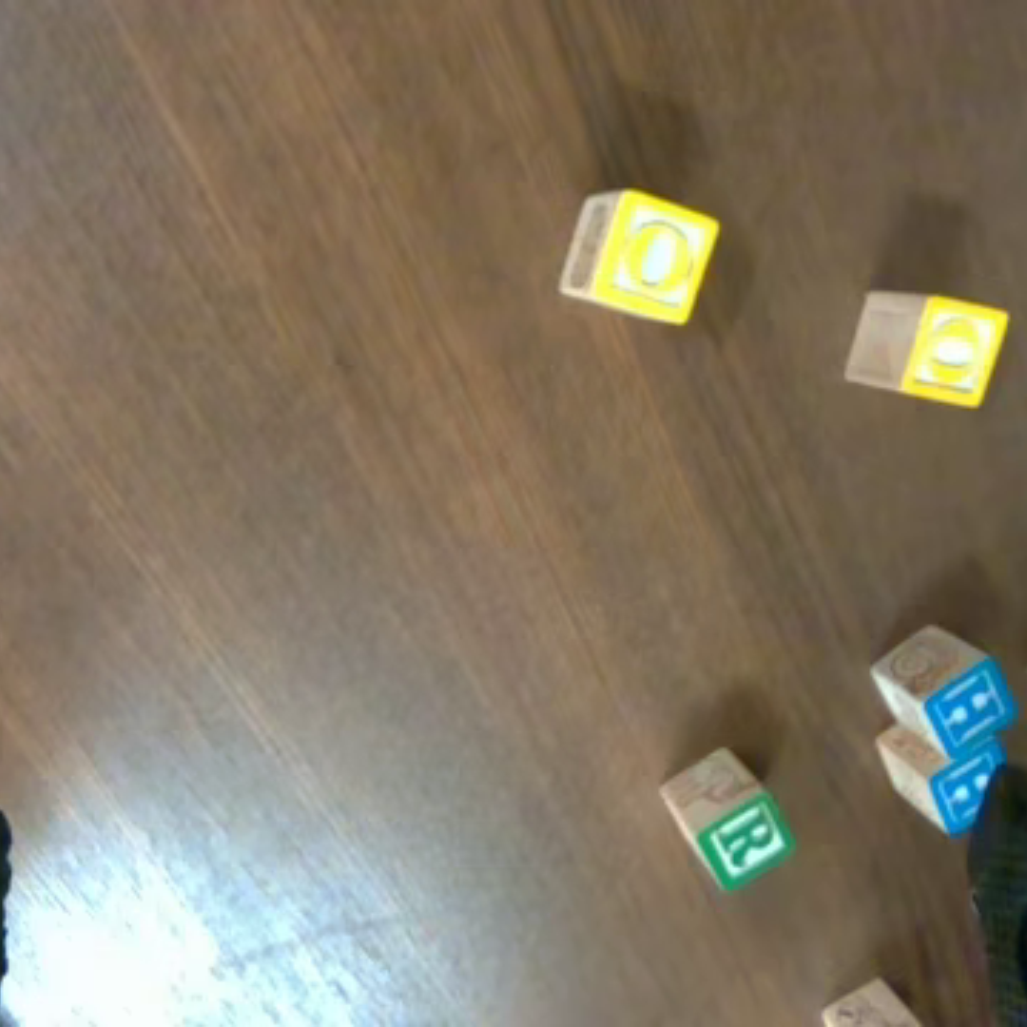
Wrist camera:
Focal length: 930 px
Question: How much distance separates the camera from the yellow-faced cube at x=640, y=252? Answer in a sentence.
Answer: The camera's distance to the yellow-faced cube at x=640, y=252 comes out to 25.7 centimeters.

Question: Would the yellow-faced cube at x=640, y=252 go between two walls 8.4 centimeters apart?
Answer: yes

